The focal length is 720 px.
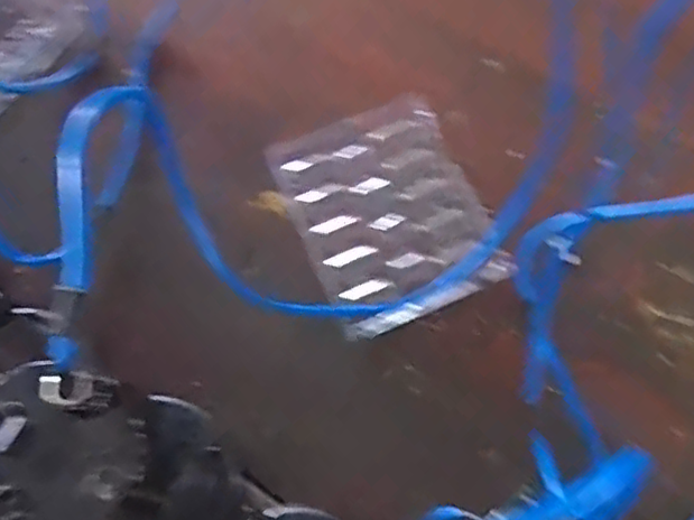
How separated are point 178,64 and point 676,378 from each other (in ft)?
1.600

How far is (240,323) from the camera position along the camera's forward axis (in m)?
0.549

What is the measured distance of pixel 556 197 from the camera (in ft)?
1.787

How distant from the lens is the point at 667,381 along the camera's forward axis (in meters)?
0.576

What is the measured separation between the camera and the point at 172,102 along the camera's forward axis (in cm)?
62.5

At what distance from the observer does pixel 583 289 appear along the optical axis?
0.611m

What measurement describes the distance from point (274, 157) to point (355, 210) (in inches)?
3.28

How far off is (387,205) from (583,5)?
255 mm

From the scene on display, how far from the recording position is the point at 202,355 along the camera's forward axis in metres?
0.549

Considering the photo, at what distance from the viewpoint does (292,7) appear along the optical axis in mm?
649

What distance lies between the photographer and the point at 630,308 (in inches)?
23.30

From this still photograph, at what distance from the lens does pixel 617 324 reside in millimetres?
592

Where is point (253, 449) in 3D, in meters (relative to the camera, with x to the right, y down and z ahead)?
(-0.075, 0.152, 0.578)

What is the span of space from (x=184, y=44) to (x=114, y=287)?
220 millimetres

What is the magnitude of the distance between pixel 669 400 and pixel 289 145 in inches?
14.49

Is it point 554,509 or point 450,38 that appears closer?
point 554,509

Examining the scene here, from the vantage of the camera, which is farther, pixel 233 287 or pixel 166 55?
pixel 166 55

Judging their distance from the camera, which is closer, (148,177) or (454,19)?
(148,177)

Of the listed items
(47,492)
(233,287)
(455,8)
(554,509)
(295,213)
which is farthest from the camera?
(455,8)

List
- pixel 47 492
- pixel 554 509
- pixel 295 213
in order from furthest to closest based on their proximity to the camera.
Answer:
pixel 295 213
pixel 47 492
pixel 554 509

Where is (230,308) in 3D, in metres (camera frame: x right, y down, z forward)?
(-0.088, 0.037, 0.544)

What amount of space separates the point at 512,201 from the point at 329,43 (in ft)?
0.849

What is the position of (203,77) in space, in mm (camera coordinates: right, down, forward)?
(-125, -159, 629)
